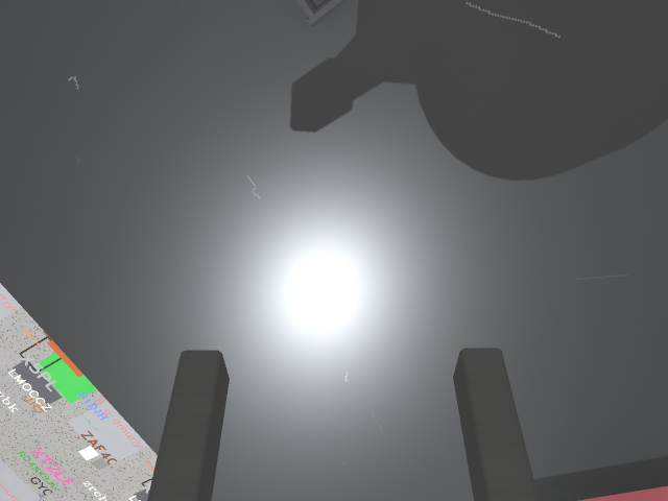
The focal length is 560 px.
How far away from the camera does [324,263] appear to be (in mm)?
179

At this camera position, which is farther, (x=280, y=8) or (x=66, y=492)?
(x=66, y=492)

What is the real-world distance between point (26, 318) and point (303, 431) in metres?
1.025

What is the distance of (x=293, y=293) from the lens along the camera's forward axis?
0.185 m

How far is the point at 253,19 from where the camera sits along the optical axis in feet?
0.498

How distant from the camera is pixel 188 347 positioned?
0.653ft

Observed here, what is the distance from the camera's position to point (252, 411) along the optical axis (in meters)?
0.208

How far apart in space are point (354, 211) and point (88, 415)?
3.769 feet

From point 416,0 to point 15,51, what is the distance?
11.7cm

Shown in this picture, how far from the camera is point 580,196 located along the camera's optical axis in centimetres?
16.1

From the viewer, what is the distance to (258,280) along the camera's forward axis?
0.185 m

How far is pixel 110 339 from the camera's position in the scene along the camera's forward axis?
0.202 m

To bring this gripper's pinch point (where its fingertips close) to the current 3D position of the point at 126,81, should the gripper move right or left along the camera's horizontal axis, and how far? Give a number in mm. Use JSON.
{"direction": "left", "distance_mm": 62}

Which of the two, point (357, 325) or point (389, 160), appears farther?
point (357, 325)

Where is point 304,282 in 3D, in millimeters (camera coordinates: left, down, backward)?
(10, 10, -183)

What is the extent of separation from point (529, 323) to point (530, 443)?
0.163 feet

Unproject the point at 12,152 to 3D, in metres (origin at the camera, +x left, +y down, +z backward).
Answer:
(0.102, -0.031, -0.176)

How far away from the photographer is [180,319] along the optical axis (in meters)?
0.195

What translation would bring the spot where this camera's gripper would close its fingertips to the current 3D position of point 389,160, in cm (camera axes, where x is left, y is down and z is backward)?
(-1.5, -5.0, -5.0)

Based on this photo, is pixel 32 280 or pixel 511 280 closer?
pixel 511 280

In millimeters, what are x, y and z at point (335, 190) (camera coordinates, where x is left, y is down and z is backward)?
(0, -18, -169)

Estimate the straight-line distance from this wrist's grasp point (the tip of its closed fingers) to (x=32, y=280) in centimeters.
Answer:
13.6

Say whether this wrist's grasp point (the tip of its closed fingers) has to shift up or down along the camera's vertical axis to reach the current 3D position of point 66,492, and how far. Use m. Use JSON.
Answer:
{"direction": "down", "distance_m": 0.515}

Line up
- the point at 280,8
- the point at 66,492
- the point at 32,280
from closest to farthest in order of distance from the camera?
the point at 280,8 → the point at 32,280 → the point at 66,492

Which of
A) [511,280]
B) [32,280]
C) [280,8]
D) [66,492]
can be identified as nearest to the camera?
[280,8]

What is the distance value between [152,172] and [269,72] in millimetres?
49

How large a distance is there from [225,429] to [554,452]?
0.397ft
